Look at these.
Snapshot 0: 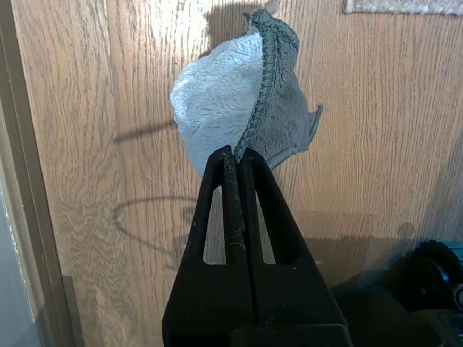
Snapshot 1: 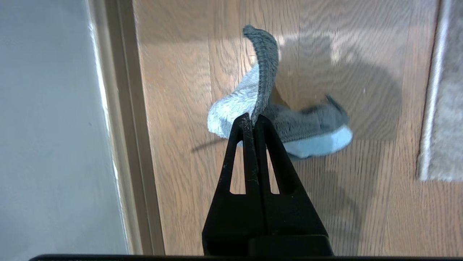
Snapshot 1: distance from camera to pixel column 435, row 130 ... 0.29m.
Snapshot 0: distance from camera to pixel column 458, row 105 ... 0.48m.
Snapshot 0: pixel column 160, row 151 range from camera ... 0.49m.
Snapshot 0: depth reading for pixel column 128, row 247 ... 0.55m.
